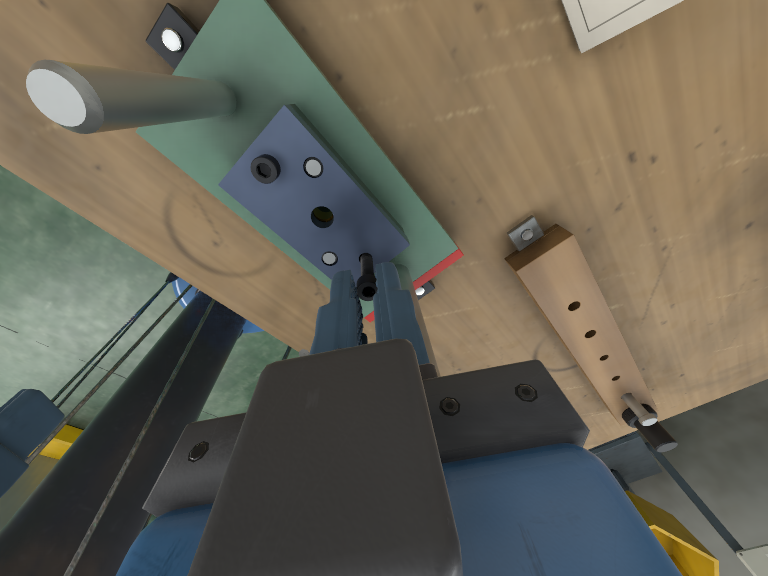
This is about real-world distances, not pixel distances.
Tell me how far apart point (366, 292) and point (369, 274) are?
11mm

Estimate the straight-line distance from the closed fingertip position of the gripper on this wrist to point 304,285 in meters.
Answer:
0.117

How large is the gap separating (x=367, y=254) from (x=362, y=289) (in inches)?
1.52

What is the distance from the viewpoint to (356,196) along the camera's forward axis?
16.1 cm

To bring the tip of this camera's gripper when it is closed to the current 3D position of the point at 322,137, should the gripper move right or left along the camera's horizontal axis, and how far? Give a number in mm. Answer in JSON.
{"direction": "left", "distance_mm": 27}

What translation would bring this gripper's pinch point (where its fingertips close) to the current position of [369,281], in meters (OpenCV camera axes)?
(0.001, -0.003, -0.008)

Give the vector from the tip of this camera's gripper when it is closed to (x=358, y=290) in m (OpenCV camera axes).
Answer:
(-0.005, 0.002, -0.006)

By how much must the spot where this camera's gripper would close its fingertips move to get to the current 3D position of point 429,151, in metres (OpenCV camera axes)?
(0.041, -0.098, 0.043)

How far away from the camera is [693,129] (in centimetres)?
20.6

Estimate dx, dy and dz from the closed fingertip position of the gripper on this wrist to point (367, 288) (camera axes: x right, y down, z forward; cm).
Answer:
(0.0, 0.1, 0.0)

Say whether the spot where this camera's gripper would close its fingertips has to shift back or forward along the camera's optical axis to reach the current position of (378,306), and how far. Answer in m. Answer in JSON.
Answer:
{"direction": "back", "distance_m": 0.039}

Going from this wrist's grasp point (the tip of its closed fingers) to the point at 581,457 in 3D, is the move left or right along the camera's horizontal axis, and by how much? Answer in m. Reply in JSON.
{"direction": "right", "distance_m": 0.045}

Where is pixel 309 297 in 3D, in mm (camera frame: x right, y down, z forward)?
(-70, 9, 264)

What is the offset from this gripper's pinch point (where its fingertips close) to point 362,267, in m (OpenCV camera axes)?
(-0.004, -0.012, 0.013)

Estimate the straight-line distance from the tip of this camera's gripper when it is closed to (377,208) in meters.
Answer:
0.048

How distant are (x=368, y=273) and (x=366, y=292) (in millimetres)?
12

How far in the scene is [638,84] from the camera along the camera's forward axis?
0.188m

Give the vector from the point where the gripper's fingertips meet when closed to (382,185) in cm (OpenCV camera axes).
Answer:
(0.8, -6.8, 2.9)

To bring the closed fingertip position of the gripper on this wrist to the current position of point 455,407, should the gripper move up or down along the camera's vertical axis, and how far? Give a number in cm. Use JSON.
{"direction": "down", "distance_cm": 2.8}

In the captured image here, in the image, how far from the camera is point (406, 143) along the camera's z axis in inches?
7.75
